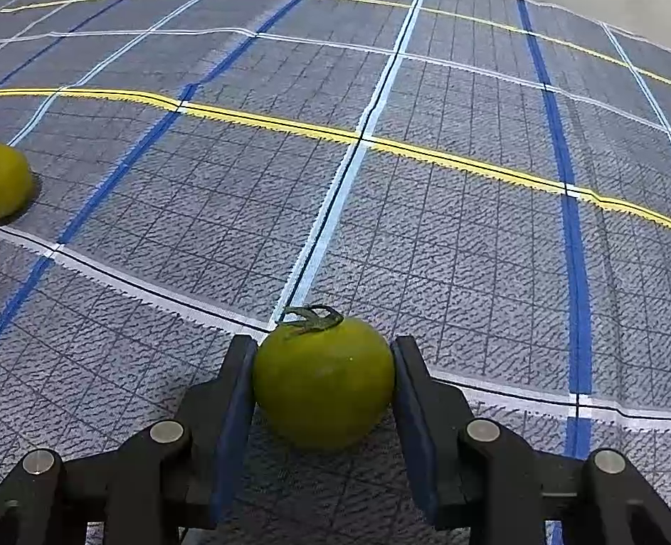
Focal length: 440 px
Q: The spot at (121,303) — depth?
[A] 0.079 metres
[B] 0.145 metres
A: B
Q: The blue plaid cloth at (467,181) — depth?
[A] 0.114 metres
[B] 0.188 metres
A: B
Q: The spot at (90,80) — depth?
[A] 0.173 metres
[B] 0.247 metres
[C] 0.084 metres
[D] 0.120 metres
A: B
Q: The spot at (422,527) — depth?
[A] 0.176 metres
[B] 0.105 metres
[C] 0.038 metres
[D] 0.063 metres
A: B
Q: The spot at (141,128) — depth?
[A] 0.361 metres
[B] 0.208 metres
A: B
